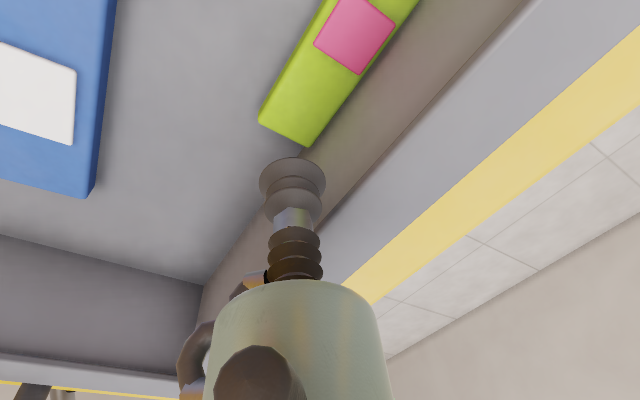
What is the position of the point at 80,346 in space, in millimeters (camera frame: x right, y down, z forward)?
(-159, 97, 222)

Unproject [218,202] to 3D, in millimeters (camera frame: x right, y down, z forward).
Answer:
(-71, 2, 235)

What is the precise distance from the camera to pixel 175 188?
0.731 ft

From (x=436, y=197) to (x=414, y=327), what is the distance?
2.117m

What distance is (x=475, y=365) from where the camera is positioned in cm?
180.0

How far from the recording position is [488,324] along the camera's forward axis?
182.1 centimetres

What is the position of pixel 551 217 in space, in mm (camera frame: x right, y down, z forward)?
(986, 75, 1421)

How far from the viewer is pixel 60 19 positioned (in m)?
0.138

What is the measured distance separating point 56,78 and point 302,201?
13.3 centimetres

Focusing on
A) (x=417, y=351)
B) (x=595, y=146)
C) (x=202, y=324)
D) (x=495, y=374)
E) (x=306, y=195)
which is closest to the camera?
(x=202, y=324)

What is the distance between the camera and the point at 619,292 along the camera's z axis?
55.19 inches

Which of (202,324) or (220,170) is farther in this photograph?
(220,170)

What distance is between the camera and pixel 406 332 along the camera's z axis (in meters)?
2.065

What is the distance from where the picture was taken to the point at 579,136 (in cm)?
23.6

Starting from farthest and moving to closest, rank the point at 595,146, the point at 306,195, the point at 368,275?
the point at 595,146, the point at 368,275, the point at 306,195

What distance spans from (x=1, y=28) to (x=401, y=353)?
97.57 inches

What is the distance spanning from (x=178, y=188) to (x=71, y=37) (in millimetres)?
102

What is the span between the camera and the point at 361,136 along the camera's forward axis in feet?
0.487

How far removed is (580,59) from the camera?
9.6 centimetres

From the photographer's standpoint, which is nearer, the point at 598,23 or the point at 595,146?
the point at 598,23

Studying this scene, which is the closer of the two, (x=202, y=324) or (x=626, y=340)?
(x=202, y=324)

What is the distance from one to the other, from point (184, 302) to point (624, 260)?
182.9 centimetres

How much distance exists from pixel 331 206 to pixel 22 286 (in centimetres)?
22.7
